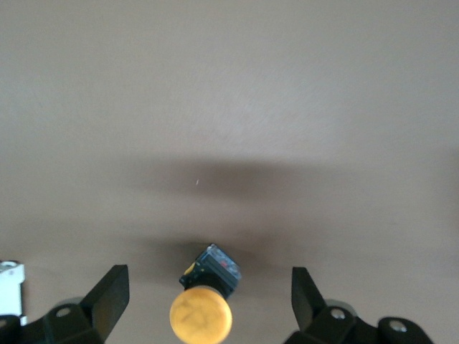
| move to the yellow button at pixel (x=201, y=314) in tool frame | 0.7 centimeters left, 2.5 centimeters down and 0.2 centimeters back |
